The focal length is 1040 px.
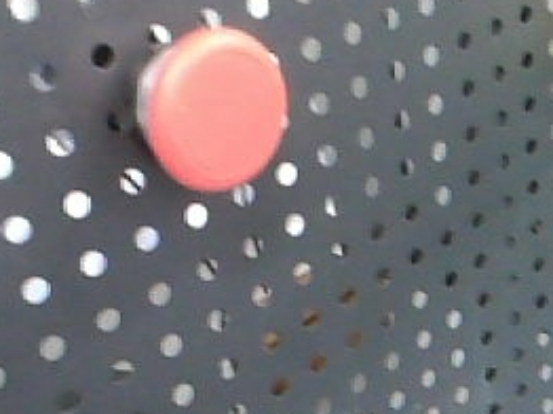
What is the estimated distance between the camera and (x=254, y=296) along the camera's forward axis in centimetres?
29.9

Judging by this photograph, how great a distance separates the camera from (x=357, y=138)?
0.312m

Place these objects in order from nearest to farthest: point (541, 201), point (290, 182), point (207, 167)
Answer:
point (207, 167)
point (290, 182)
point (541, 201)

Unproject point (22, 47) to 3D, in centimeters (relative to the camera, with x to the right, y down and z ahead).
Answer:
(-5.7, -3.6, 23.9)

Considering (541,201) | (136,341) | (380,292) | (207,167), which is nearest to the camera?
(207,167)

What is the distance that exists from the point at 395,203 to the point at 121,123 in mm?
104

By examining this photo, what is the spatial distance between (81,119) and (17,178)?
0.021 metres

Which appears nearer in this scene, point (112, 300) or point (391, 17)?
point (112, 300)

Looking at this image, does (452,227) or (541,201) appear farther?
(541,201)

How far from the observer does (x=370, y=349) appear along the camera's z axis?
1.092ft

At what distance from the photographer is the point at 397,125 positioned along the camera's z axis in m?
0.325

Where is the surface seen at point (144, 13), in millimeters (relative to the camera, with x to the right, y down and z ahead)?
(-32, -47, 257)

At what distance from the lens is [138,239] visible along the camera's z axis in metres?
0.268

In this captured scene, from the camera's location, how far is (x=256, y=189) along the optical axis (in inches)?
11.41

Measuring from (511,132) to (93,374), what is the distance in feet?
0.563

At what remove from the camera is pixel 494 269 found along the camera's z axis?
366mm

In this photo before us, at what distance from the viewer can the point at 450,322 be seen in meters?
0.360

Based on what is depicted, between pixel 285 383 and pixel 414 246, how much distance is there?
0.210 feet

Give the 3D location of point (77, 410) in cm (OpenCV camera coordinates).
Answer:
(-5.0, 5.2, 26.5)

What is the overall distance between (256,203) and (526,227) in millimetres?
127

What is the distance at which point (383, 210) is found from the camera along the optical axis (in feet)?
1.066

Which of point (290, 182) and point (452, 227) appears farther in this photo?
point (452, 227)
